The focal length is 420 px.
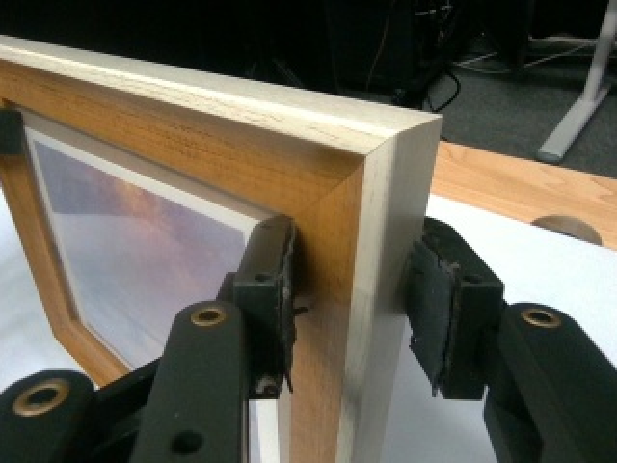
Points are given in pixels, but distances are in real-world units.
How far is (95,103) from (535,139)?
149.3 cm

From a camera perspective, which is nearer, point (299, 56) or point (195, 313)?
point (195, 313)

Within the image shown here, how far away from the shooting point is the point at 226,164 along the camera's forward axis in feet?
0.343

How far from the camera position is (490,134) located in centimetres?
144.7

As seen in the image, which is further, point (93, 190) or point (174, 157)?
point (93, 190)

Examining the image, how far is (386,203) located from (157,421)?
1.89 inches

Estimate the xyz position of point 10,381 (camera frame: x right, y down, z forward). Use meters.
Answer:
(-0.207, 0.104, 0.288)

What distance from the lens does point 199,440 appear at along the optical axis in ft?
0.149

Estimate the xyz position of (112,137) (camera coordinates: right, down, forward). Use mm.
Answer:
(-78, -37, 166)

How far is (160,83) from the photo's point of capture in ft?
0.336

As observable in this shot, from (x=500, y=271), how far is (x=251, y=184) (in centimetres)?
23.0

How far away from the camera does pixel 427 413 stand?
22.0cm

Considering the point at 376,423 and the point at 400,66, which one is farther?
the point at 400,66

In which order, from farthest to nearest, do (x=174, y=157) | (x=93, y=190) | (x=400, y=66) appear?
(x=400, y=66)
(x=93, y=190)
(x=174, y=157)

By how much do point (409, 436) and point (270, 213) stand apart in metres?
0.170

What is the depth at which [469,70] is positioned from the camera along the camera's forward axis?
1792mm

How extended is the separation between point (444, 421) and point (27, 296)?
13.23 inches

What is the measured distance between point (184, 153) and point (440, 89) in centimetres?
179.7

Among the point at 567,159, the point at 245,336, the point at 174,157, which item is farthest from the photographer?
the point at 567,159

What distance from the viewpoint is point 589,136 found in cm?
134.5

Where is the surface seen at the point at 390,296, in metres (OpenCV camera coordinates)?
(0.017, 0.013, 0.087)

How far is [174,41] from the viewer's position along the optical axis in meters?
1.302

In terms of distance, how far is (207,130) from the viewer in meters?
0.105
